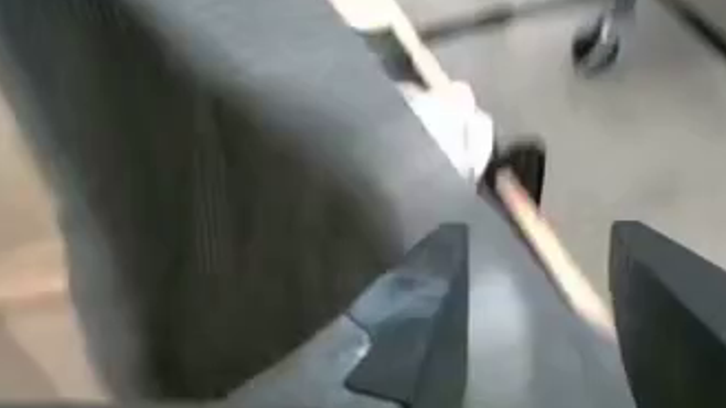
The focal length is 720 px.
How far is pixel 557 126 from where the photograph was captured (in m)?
1.665

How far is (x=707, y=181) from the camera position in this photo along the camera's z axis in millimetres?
1521

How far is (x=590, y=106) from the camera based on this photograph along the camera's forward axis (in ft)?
5.567

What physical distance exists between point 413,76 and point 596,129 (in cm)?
106.0

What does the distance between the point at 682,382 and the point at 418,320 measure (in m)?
0.031

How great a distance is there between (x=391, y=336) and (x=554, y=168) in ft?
5.201

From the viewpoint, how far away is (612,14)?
159.4cm

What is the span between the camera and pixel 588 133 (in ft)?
5.403

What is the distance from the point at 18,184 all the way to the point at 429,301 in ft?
1.975

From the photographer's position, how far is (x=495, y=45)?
1.863m

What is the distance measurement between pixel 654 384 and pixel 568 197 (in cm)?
150.9

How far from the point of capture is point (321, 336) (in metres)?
0.071

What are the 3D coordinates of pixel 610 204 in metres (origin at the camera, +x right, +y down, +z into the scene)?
(0.546, 0.001, 1.514)

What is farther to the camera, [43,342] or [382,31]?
[382,31]

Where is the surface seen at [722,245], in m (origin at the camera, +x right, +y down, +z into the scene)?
(0.759, 0.092, 1.419)

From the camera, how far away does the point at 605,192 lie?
153.2 centimetres

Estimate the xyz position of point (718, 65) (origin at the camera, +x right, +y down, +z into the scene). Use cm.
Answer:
(94.5, -36.7, 175.3)

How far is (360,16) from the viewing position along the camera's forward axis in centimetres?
81.1
